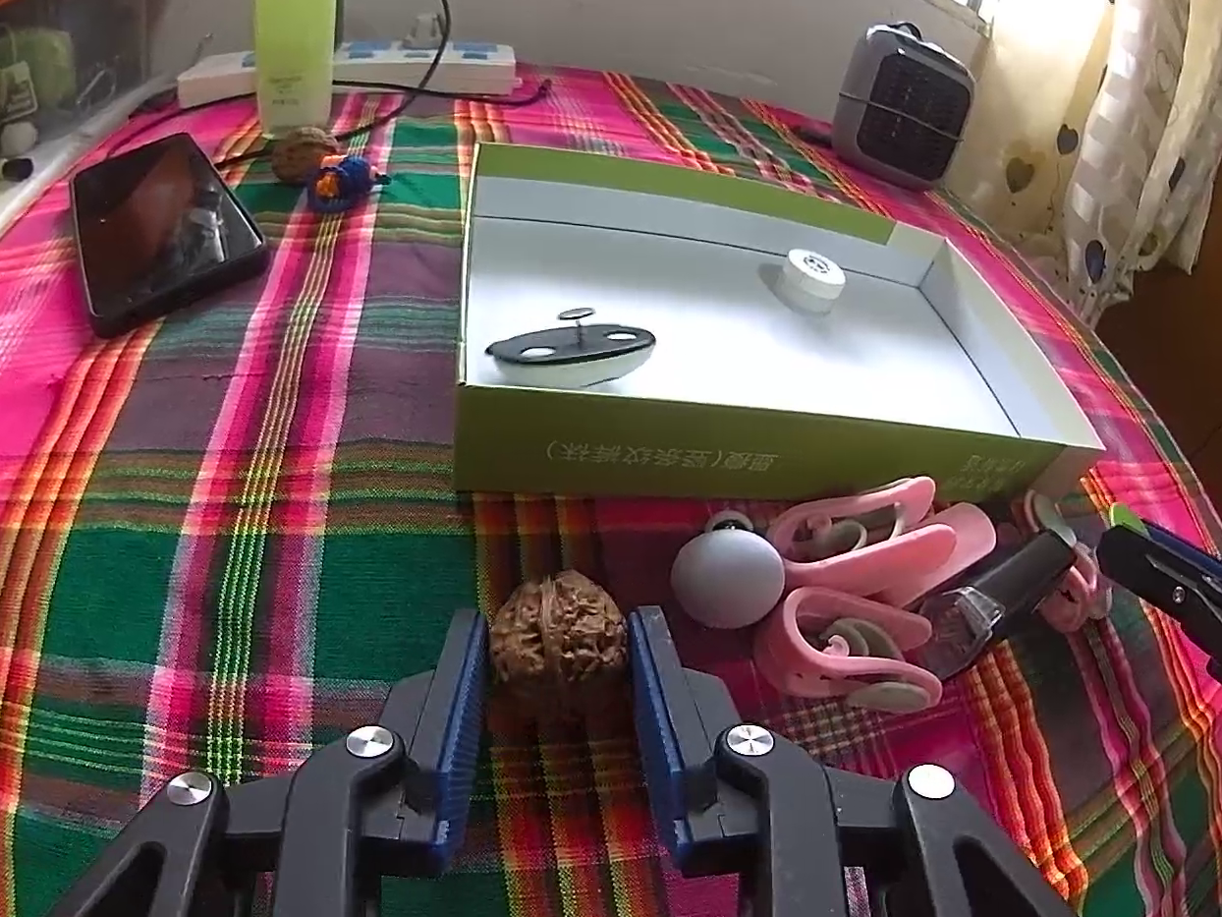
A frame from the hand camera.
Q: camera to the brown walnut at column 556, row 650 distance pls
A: Somewhere near 107 millimetres.
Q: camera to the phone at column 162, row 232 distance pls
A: Somewhere near 195 millimetres.
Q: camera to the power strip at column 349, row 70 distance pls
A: Somewhere near 335 millimetres.
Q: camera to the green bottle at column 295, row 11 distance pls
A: Somewhere near 229 millimetres.
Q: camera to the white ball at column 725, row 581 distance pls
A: Somewhere near 126 millimetres.
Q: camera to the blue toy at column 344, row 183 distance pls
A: Somewhere near 228 millimetres.
